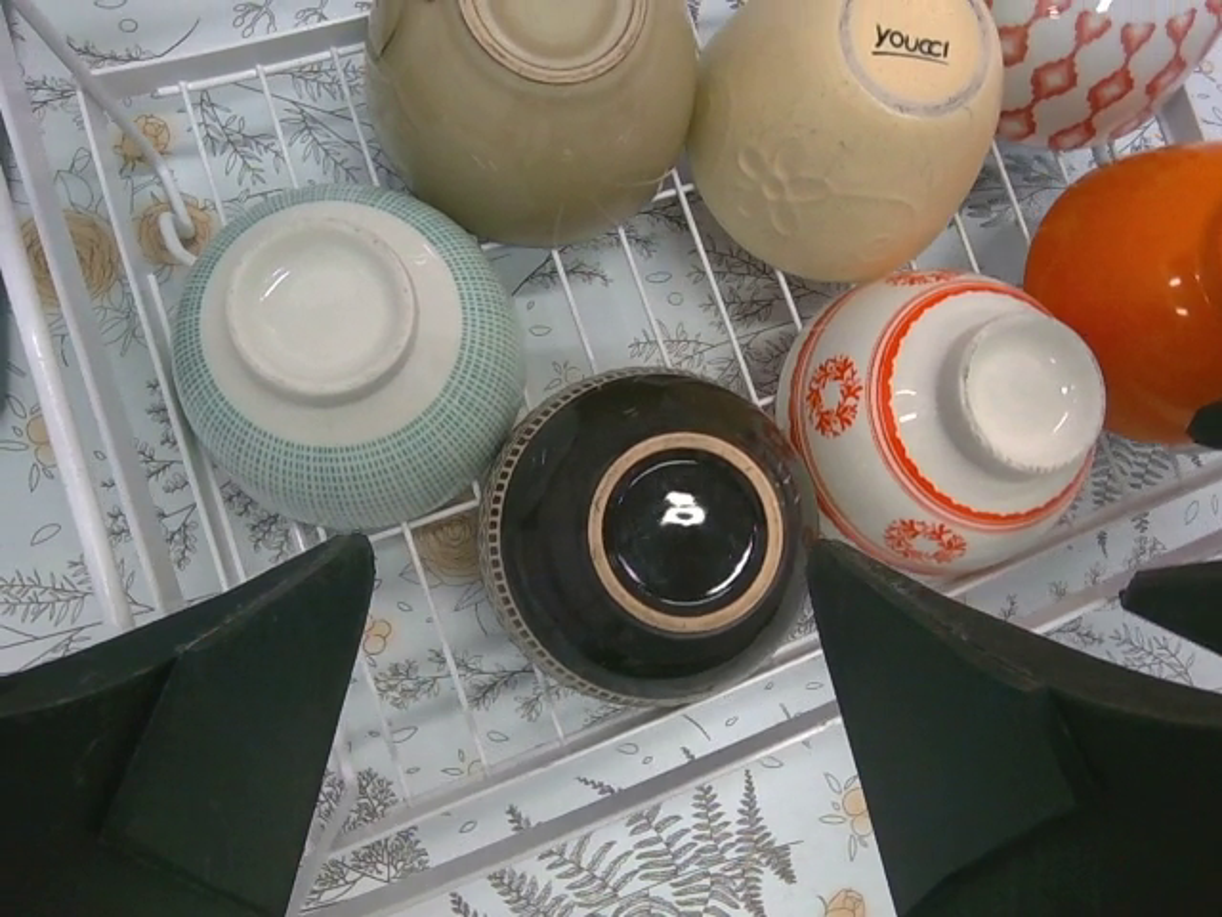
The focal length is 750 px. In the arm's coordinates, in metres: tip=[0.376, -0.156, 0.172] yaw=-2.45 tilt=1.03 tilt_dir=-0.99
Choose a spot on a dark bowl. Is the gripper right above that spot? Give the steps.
Dark bowl: pixel (646, 533)
Spot straight below the gripper: (559, 560)
Gap right in the picture ~ 0.023 m
Gap up in the picture ~ 0.007 m
Picture right, in the arm's axes = (cos(yaw), sin(yaw)) = (cos(-2.45), sin(-2.45)) = (-0.770, -0.638)
Picture up, in the arm's axes = (-sin(yaw), cos(yaw)) = (0.638, -0.770)
Move = gap right * picture right + gap up * picture up = 0.023 * (-0.770, -0.638) + 0.007 * (0.638, -0.770) = (-0.013, -0.020) m
Target = tip + move = (0.376, -0.156) + (-0.013, -0.020) = (0.363, -0.176) m
Distance to move = sqrt((-0.013)**2 + (-0.020)**2) = 0.024 m
Lined up (within 0.02 m)? 0.024 >= 0.02, so no
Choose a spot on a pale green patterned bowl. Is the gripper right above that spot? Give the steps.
Pale green patterned bowl: pixel (350, 373)
Spot straight below the gripper: (559, 560)
Gap right in the picture ~ -0.057 m
Gap up in the picture ~ 0.051 m
Picture right, in the arm's axes = (cos(yaw), sin(yaw)) = (cos(-2.45), sin(-2.45)) = (-0.770, -0.638)
Picture up, in the arm's axes = (-sin(yaw), cos(yaw)) = (0.638, -0.770)
Move = gap right * picture right + gap up * picture up = -0.057 * (-0.770, -0.638) + 0.051 * (0.638, -0.770) = (0.076, -0.003) m
Target = tip + move = (0.376, -0.156) + (0.076, -0.003) = (0.452, -0.159) m
Distance to move = sqrt(0.076**2 + (-0.003)**2) = 0.076 m
Lined up (within 0.02 m)? 0.076 >= 0.02, so no
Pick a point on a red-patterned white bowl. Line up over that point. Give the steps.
Red-patterned white bowl: pixel (940, 405)
Spot straight below the gripper: (559, 560)
Gap right in the picture ~ 0.118 m
Gap up in the picture ~ 0.048 m
Picture right, in the arm's axes = (cos(yaw), sin(yaw)) = (cos(-2.45), sin(-2.45)) = (-0.770, -0.638)
Picture up, in the arm's axes = (-sin(yaw), cos(yaw)) = (0.638, -0.770)
Move = gap right * picture right + gap up * picture up = 0.118 * (-0.770, -0.638) + 0.048 * (0.638, -0.770) = (-0.060, -0.112) m
Target = tip + move = (0.376, -0.156) + (-0.060, -0.112) = (0.316, -0.268) m
Distance to move = sqrt((-0.060)**2 + (-0.112)**2) = 0.127 m
Lined up before the move (within 0.02 m)? 0.127 >= 0.02, so no
